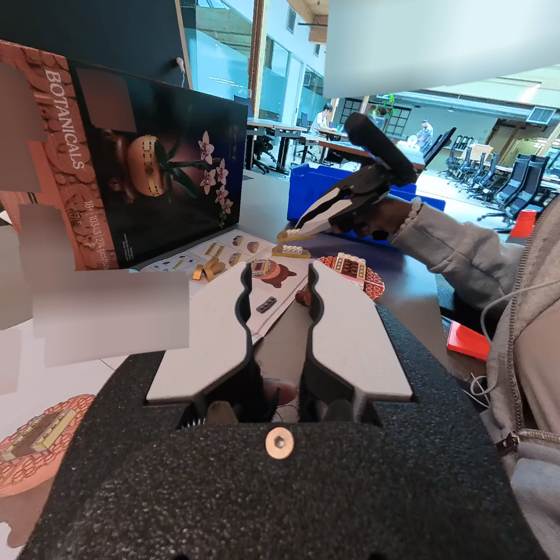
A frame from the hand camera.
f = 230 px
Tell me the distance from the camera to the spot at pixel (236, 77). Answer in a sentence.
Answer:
It's roughly 483.7cm from the lens.
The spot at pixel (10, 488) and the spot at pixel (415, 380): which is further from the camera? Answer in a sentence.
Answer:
The spot at pixel (10, 488) is more distant.
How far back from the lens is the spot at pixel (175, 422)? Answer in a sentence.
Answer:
I'd say 5.7cm.
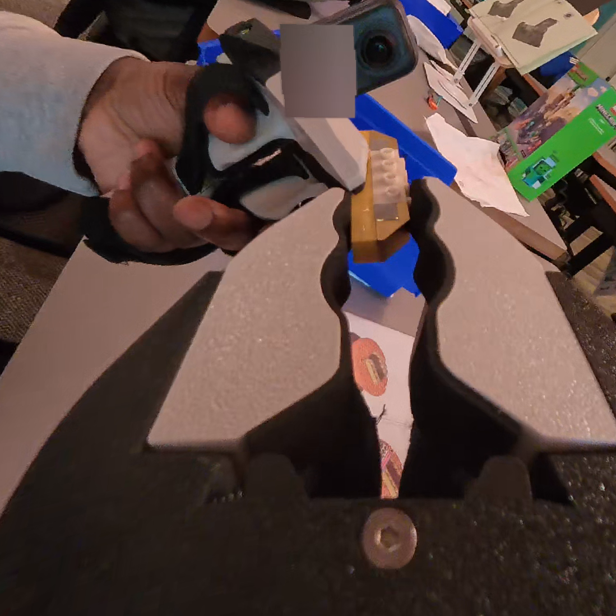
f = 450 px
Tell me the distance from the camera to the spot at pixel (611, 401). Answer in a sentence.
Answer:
It's roughly 6.4cm from the lens.
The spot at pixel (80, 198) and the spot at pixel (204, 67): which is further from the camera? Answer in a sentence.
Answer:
The spot at pixel (80, 198) is more distant.
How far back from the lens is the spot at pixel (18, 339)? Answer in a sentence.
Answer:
I'd say 100.4cm.
